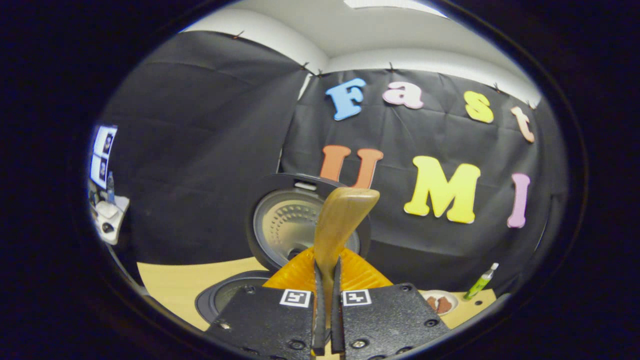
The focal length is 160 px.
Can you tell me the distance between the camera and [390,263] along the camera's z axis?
59.2 centimetres

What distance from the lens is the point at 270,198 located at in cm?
21.8

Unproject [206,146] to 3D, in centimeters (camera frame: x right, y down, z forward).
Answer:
(-58.5, -21.0, 63.2)

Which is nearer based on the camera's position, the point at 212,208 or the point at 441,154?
the point at 441,154

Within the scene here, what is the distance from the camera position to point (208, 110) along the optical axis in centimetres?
59.3

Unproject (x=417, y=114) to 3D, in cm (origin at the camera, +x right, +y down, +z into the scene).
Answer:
(50.6, -41.2, 66.3)

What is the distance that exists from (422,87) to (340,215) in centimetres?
106.6

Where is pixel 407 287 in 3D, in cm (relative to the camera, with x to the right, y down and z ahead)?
(4.7, 6.5, 6.0)

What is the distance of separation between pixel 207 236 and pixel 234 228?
174 millimetres

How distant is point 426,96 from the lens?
643 millimetres

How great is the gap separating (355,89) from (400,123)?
410 millimetres

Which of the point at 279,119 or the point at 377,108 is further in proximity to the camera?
the point at 279,119

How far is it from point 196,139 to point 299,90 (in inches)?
30.80

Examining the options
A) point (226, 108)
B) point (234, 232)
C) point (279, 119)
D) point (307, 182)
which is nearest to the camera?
point (307, 182)

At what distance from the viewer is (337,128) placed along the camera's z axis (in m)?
0.852

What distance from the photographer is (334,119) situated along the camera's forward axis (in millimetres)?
875

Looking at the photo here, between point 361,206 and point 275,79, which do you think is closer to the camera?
point 361,206

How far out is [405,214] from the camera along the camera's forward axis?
62.3 cm

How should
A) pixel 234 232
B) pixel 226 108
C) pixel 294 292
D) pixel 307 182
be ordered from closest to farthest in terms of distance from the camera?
1. pixel 294 292
2. pixel 307 182
3. pixel 226 108
4. pixel 234 232

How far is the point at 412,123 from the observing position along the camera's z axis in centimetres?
67.4

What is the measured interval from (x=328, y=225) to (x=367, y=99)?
95.9 centimetres

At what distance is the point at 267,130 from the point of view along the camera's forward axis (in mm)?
852

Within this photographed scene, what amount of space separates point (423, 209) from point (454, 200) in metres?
0.168
